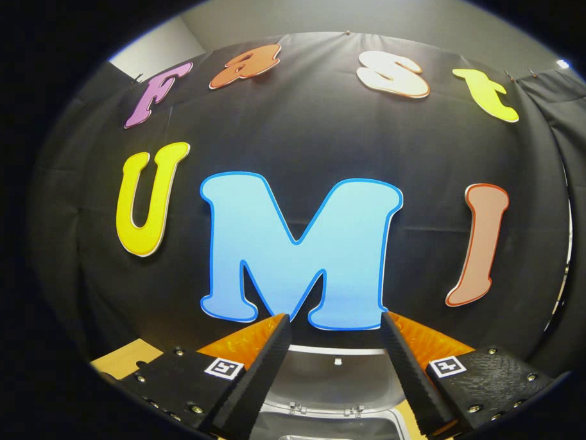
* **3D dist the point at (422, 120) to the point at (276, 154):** 287 mm.
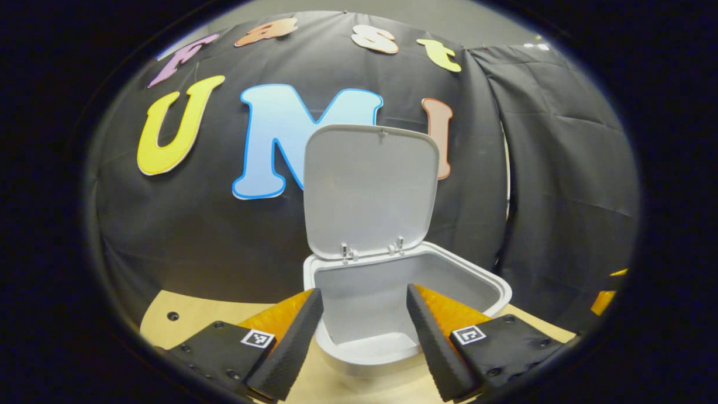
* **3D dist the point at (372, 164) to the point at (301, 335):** 237 mm.
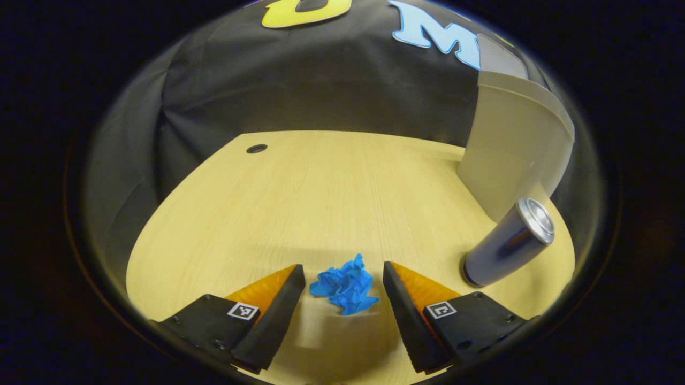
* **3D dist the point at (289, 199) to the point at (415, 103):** 451 mm.
